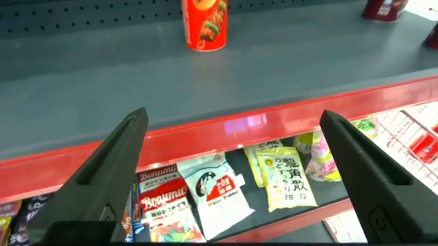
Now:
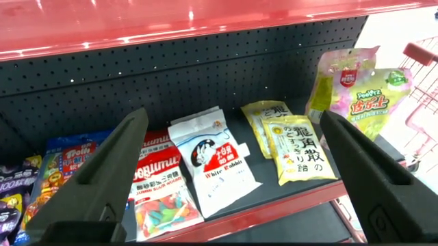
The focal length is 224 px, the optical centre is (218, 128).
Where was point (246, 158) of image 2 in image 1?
[241, 187]
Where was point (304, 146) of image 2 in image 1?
[291, 177]
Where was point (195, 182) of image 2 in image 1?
[199, 210]
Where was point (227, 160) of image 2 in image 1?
[226, 190]
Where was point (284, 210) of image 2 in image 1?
[273, 233]
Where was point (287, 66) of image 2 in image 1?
hidden
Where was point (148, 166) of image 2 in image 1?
[160, 196]
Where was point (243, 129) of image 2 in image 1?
[241, 162]
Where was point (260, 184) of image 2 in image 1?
[253, 210]
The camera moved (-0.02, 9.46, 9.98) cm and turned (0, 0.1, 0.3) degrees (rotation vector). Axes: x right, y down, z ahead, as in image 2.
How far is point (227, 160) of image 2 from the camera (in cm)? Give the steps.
Same point in image 1: (226, 190)
Lens distortion: small
Corrected for the turn = (226, 190) rotated by (0, -0.1, -0.3) degrees = (226, 190)
Parallax in y = 190 − 160 = 30 px
Pixels from centre = 190 − 128 = 62 px
Depth = (focal length × move down − pixels from centre × move ahead) / parallax = (224 × 9.46 − 62 × 9.98) / 30 = (2119.04 − 618.76) / 30 = 1500.28 / 30 = 50.0 cm
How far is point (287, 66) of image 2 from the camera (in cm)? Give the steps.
Same point in image 1: hidden, so can't triangulate
Depth ≈ 62.0 cm
